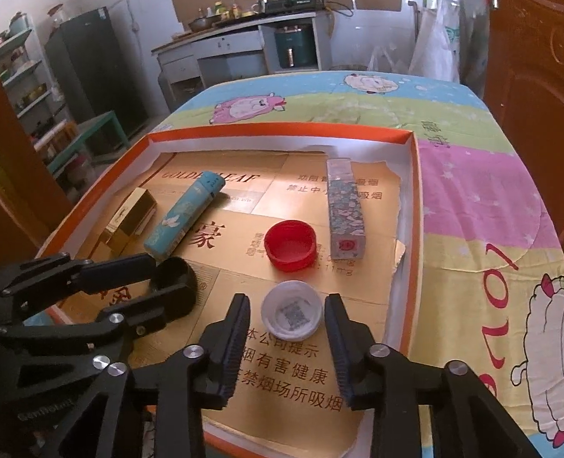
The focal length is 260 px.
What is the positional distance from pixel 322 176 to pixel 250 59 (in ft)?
6.103

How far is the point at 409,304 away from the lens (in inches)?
4.11

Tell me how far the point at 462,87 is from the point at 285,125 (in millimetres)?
372

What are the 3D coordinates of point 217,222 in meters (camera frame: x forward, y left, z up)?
(0.191, 0.048, 0.005)

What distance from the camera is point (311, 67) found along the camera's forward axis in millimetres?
1401

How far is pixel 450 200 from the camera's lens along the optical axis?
17.2cm

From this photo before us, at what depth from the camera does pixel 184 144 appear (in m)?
0.278

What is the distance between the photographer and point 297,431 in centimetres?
9.6

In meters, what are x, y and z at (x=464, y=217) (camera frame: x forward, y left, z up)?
(0.159, -0.133, 0.009)

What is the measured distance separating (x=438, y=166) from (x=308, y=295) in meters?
0.170

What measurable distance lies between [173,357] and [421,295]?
12.8 cm

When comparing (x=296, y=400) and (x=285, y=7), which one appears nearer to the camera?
(x=296, y=400)

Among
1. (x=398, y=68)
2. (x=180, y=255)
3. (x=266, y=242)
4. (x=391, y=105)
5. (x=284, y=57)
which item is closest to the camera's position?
(x=266, y=242)

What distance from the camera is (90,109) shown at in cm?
175.8

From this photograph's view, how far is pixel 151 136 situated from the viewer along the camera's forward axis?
287 millimetres

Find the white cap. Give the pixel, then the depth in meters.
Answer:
[292,310], 0.127 meters

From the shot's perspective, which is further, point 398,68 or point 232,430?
point 398,68

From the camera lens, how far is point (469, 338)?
106 mm
